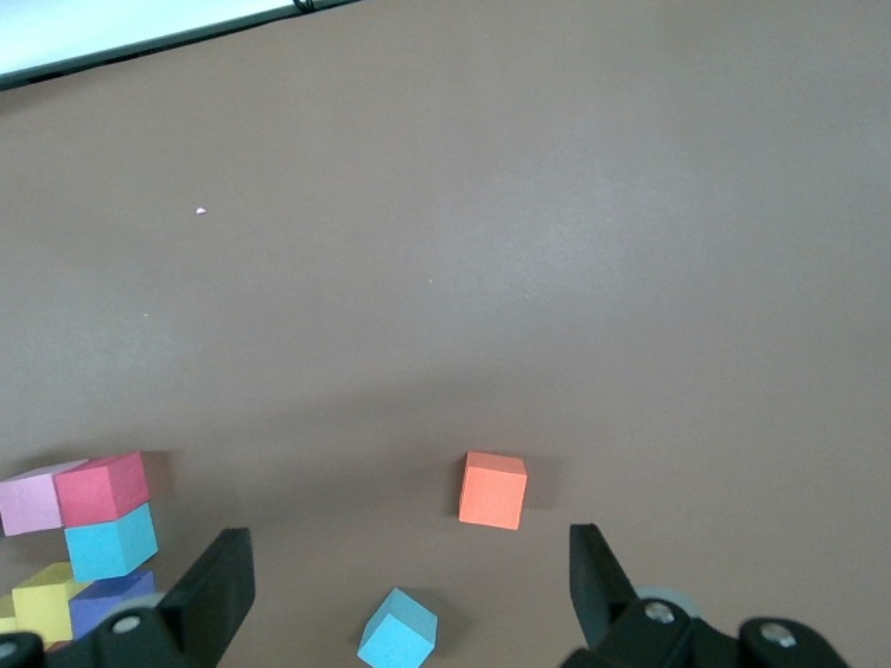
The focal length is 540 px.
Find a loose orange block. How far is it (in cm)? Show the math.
Position in the image: (493, 491)
Edges: (487, 526), (498, 455)
Apparent span = √((498 − 487)² + (526 − 455)²) = 72 px
Physical span ≈ 7.5 cm
Distance from the camera = focal length × physical span / apparent span = 540 × 7.5 / 72 = 56.2 cm
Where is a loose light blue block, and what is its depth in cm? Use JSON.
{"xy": [397, 631], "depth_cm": 56.5}
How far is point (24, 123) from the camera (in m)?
0.611
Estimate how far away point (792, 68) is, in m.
0.569
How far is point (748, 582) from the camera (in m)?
0.604
